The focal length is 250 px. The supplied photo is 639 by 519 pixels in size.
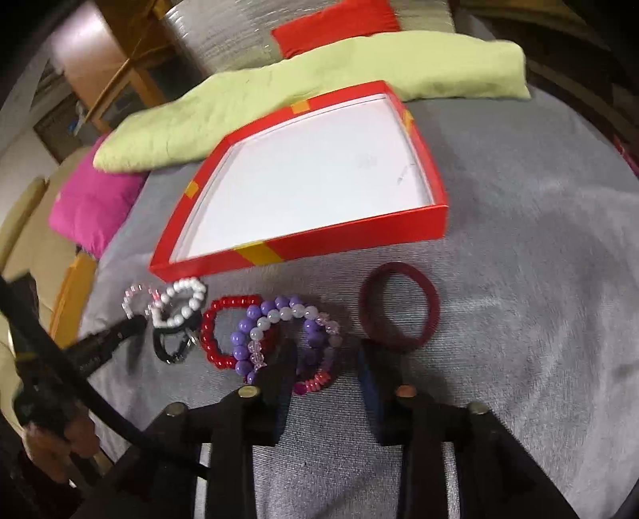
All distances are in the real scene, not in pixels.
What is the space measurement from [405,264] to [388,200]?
2.37 inches

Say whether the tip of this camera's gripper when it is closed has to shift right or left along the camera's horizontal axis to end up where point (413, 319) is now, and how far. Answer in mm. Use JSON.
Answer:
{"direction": "right", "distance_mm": 48}

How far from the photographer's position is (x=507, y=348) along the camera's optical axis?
9.8 centimetres

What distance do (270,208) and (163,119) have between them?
0.405m

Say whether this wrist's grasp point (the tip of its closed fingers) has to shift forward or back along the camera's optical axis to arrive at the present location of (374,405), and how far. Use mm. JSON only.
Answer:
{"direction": "back", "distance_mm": 51}

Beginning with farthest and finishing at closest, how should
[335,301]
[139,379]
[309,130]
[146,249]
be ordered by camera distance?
[146,249]
[309,130]
[139,379]
[335,301]

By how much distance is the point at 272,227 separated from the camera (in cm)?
19.7

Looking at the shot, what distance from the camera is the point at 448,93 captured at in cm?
23.8

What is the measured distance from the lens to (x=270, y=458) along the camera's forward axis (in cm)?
11.1

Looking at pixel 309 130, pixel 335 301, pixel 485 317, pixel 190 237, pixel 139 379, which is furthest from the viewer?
pixel 309 130

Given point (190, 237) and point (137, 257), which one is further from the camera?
point (137, 257)

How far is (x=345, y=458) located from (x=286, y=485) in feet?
0.131

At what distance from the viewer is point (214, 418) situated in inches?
2.52

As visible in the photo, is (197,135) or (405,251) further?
(197,135)

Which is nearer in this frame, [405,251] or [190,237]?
[405,251]

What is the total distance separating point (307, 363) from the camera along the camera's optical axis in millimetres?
124

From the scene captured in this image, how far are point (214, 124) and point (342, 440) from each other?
450 mm

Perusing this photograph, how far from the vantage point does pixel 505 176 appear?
15.3cm

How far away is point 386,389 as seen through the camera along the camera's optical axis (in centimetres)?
8.1

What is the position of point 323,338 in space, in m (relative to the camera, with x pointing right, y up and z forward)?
(0.000, -0.031, 0.128)

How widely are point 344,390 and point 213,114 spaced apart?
17.62 inches

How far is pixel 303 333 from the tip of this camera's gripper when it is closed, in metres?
0.019

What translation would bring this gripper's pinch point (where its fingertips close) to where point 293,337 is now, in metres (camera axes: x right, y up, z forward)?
(-0.019, 0.002, 0.015)

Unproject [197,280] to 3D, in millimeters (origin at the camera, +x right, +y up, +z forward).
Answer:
(-114, 0, 201)

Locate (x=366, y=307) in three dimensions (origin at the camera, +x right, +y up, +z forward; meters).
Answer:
(0.025, -0.015, 0.138)

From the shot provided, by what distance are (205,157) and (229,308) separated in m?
0.351

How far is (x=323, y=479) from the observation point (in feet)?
0.321
